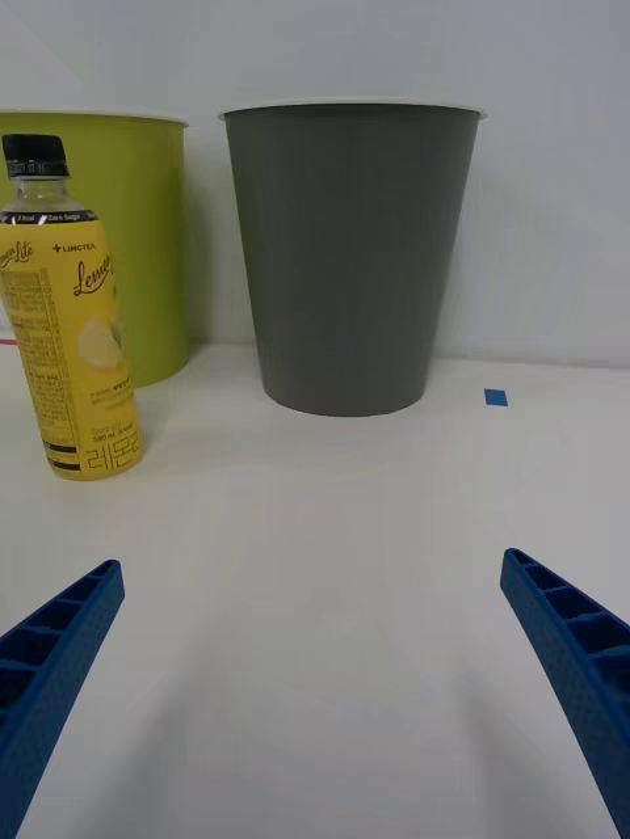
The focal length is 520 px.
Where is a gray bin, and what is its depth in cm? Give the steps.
Position in the image: (349, 262)
Endpoints: (352, 102), (352, 417)
Span in pixels = 417 − 102 = 315 px
True span ≈ 23.0 cm
Depth = focal length × true span / span in pixels = 520 × 23.0 / 315 = 38.0 cm
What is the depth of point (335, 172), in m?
0.34
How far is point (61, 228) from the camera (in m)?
0.28
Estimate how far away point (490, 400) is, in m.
0.47
